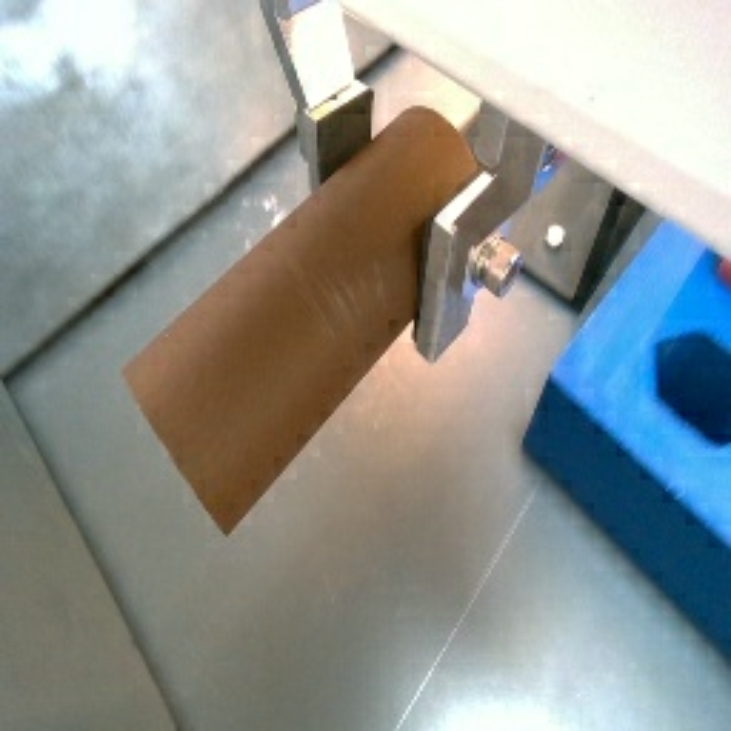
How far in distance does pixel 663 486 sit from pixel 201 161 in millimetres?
298

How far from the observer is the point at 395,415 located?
23.8 centimetres

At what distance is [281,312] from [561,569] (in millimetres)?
160

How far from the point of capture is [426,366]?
25.0 centimetres

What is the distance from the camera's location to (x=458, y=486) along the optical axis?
0.219m

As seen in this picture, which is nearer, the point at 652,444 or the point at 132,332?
the point at 652,444

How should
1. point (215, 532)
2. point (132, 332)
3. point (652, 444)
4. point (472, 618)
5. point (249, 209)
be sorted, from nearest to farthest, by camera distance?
point (652, 444)
point (472, 618)
point (215, 532)
point (132, 332)
point (249, 209)

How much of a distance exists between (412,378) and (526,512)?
0.078m

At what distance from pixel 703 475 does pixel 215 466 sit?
0.172 meters

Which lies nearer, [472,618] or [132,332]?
[472,618]

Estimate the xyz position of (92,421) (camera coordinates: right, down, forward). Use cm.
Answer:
(-14.8, 2.2, 24.8)

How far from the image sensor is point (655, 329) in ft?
0.628

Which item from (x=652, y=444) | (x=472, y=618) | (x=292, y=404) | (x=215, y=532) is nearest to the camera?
(x=292, y=404)

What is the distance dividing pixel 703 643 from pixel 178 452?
21.4cm

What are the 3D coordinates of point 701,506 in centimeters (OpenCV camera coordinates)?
(12.3, 3.7, 15.8)

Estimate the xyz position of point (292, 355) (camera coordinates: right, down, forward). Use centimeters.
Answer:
(-1.7, -0.3, 11.6)

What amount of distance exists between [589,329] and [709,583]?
85 millimetres

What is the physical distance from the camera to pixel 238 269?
0.124m

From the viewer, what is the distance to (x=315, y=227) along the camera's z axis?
4.99 inches

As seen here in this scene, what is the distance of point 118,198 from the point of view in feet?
0.930

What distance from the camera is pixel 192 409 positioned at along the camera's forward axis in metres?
0.106

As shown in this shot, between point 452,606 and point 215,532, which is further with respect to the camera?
point 215,532

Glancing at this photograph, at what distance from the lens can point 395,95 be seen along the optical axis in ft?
1.200
